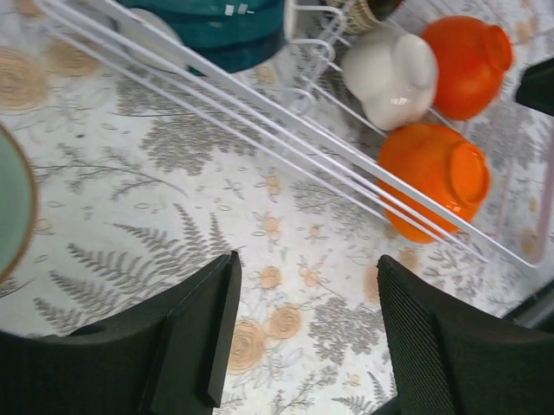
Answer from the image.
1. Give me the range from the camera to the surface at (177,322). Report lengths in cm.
Measured from the camera, the surface at (177,322) is 8.6 centimetres away.
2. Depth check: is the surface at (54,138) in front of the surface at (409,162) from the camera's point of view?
Yes.
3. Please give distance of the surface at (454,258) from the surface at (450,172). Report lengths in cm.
The distance of the surface at (454,258) from the surface at (450,172) is about 14.8 centimetres.
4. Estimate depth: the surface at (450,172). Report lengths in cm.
Relative to the camera, the surface at (450,172) sits at a depth of 29.5 centimetres.
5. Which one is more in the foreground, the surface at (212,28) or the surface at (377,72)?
Of the surface at (212,28) and the surface at (377,72), the lower depth value goes to the surface at (212,28).
